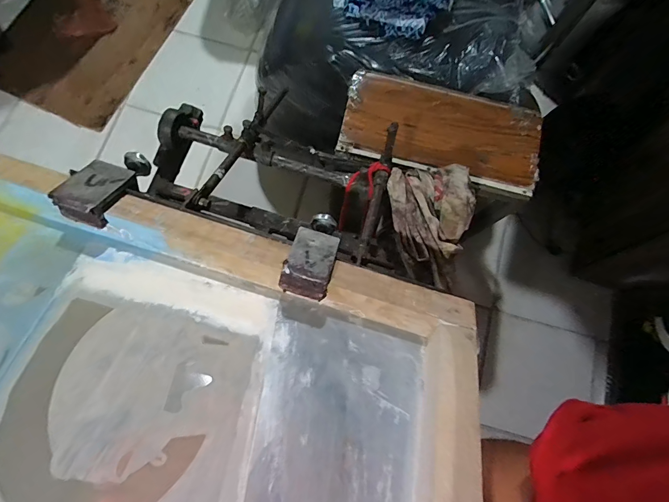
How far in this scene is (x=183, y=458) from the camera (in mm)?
291

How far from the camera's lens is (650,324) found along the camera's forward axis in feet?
3.91

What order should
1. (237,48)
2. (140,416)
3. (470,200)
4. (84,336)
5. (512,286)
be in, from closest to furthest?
(140,416)
(84,336)
(470,200)
(512,286)
(237,48)

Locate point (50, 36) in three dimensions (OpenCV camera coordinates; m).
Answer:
(-1.150, -0.869, 1.439)

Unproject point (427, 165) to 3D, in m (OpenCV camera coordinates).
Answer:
(0.213, -0.195, 0.813)

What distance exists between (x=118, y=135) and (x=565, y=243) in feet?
5.93

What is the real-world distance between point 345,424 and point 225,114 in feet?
4.43

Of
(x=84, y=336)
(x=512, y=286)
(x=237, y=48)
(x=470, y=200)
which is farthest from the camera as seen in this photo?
(x=237, y=48)

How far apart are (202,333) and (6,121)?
5.450ft

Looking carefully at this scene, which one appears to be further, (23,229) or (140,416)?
(23,229)

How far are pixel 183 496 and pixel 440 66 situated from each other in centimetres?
95.5

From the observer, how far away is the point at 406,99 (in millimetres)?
846

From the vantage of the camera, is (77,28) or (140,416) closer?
(140,416)

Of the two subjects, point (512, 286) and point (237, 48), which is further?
point (237, 48)

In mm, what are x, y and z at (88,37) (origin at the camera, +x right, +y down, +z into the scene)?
(-1030, -894, 1485)

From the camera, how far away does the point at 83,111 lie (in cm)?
143.4

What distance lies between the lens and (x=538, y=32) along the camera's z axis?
4.228 feet

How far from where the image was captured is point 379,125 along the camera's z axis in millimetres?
813

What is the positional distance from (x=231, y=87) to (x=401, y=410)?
4.832ft

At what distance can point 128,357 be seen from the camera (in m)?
0.33

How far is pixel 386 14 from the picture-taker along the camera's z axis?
33.67 inches

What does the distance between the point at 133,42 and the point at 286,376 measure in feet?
5.67

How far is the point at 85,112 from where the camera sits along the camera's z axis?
1434 millimetres
